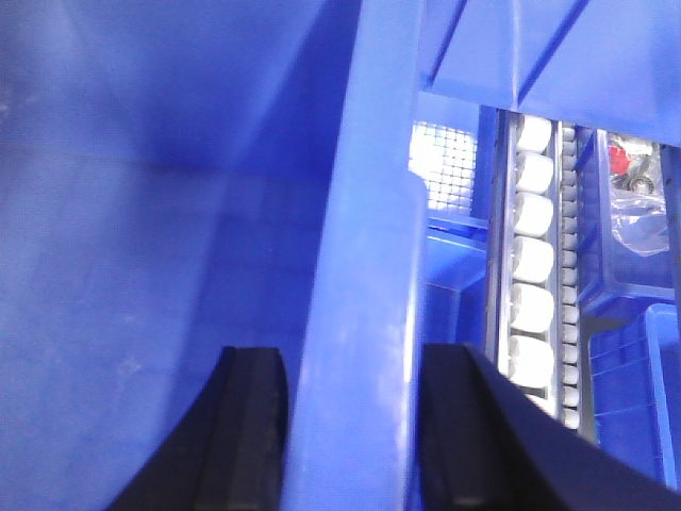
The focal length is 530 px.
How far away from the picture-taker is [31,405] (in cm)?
25.7

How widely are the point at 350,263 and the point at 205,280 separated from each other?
0.610 feet

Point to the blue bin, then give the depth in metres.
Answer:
(362,235), 0.117 metres

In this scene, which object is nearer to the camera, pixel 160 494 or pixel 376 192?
pixel 160 494

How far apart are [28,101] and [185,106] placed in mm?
83

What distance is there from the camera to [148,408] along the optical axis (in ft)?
0.84

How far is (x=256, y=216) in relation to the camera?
11.94 inches

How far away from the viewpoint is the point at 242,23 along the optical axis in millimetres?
211

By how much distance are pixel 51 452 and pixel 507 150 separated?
0.35 meters

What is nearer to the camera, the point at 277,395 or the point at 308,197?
the point at 277,395

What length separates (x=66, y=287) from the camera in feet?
0.92

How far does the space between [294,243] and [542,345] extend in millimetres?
175

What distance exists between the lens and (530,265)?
1.177ft

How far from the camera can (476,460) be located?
3.23 inches

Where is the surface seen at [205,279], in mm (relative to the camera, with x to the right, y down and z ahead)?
(-72, 22, 285)

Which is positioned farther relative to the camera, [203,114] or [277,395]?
[203,114]

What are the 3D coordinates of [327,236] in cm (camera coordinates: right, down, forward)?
(-0.3, 0.0, 11.9)

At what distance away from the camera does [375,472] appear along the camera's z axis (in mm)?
93
